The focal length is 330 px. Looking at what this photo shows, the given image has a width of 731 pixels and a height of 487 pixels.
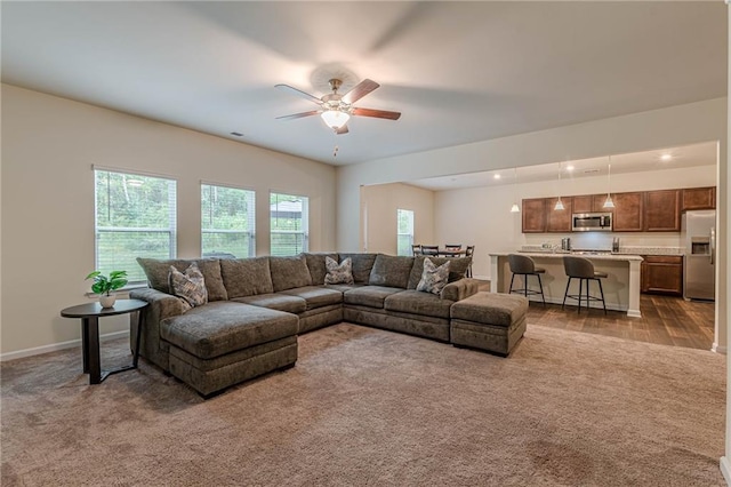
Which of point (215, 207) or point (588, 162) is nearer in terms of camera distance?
point (215, 207)

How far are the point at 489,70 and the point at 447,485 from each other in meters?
3.02

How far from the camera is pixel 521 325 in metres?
3.72

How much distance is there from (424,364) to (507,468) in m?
1.41

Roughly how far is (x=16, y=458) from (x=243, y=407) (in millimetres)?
1173

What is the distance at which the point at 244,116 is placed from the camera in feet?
13.0

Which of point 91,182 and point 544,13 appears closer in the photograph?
point 544,13

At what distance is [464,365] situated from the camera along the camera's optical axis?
10.2ft

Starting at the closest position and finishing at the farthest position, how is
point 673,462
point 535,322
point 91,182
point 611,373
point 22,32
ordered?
point 673,462
point 22,32
point 611,373
point 91,182
point 535,322

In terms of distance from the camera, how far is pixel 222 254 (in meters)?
4.96

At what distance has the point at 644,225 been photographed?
708 cm

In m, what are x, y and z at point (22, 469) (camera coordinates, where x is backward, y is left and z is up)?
(-1.72, 1.79, -1.18)

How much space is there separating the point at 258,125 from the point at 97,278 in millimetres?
2544

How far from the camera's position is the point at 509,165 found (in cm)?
469

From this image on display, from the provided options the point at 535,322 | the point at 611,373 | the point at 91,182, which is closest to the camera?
the point at 611,373

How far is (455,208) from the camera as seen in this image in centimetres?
977

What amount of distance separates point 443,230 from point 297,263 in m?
6.14

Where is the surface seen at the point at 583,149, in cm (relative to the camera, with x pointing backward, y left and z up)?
(-414, -274, 119)

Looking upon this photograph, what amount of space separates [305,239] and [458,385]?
4.24m

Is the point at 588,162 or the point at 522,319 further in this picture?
the point at 588,162

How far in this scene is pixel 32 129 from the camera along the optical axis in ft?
10.9

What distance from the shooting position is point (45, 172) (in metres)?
3.39

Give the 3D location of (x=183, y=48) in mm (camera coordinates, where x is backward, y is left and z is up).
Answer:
(-2525, 1402, 1498)
